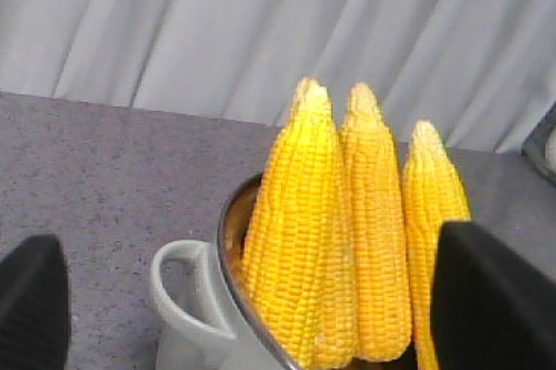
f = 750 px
**What's the straight-line gap from fingertip to the corn at (379, 243)?**
about 384mm

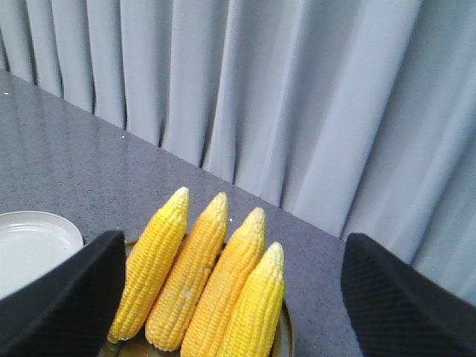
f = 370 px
**What's the straight-line gap from fingertip to the corn at (151, 258)?**
about 300mm

